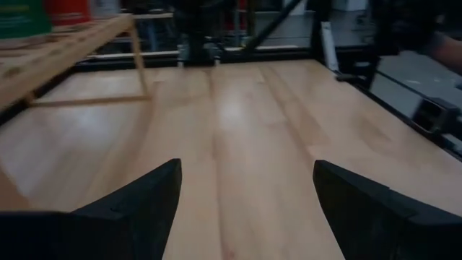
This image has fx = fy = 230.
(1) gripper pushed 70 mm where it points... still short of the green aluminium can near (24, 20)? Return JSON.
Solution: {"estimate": true}
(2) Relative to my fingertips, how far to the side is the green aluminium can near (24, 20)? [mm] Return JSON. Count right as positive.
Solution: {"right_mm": -193}
